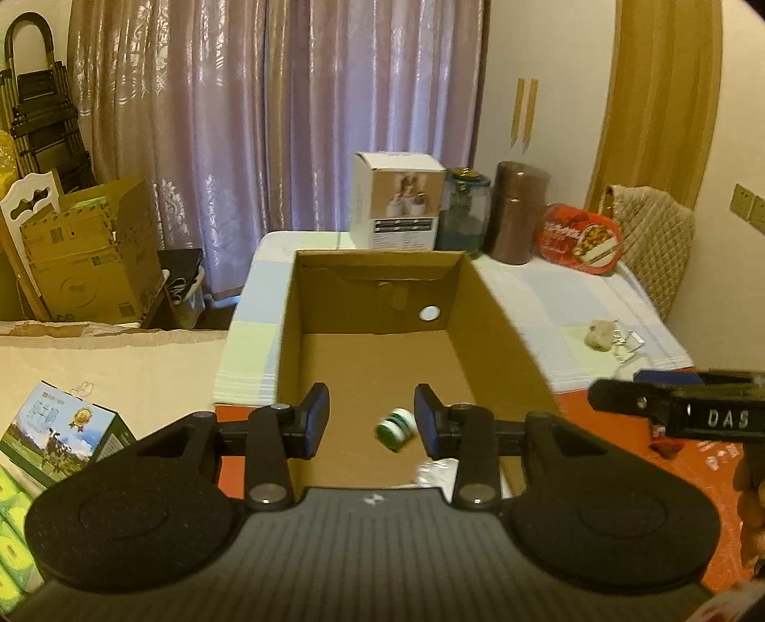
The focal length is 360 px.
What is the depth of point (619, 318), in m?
0.561
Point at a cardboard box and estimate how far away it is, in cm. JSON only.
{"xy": [397, 191], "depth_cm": 56.8}
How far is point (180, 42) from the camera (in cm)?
100.2
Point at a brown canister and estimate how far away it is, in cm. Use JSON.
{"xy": [519, 184], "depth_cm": 60.8}
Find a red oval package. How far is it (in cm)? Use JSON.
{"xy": [583, 240], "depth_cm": 66.8}
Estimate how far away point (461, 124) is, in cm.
136.8
